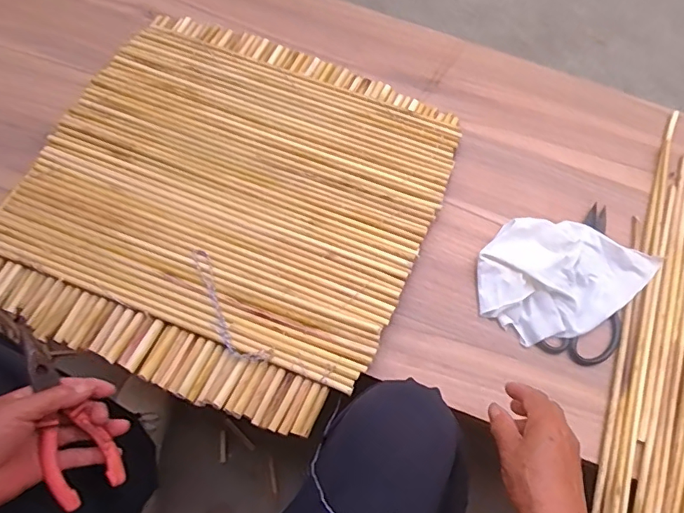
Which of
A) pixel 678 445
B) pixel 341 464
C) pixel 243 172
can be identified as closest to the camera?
pixel 341 464

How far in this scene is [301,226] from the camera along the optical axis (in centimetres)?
59.7

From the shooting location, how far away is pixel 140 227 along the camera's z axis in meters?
0.60

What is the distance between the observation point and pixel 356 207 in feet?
1.97

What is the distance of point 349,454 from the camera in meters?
0.40

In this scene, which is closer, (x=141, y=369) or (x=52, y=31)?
(x=141, y=369)

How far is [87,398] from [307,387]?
19.5cm

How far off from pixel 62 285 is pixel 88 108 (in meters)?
0.24

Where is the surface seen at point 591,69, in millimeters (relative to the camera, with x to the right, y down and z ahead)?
(537, -401, 1048)

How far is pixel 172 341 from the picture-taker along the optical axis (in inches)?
21.57

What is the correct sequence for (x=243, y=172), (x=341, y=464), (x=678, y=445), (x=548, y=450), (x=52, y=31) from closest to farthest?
(x=548, y=450)
(x=341, y=464)
(x=678, y=445)
(x=243, y=172)
(x=52, y=31)

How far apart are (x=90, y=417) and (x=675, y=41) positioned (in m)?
1.27

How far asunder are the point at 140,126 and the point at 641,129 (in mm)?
650

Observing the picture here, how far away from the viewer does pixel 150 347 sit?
0.55m

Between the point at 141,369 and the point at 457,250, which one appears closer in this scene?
the point at 141,369

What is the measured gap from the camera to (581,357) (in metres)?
0.54

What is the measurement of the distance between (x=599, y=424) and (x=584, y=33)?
2.966 feet

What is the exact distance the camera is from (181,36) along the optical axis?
0.72 m

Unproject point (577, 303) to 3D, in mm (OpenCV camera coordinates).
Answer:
(270, 54, 554)

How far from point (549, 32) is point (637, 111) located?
49.7 cm

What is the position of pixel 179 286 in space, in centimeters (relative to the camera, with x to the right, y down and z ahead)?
(-17.4, 3.3, 57.0)

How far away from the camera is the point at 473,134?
64.8cm

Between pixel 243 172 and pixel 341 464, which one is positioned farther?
pixel 243 172
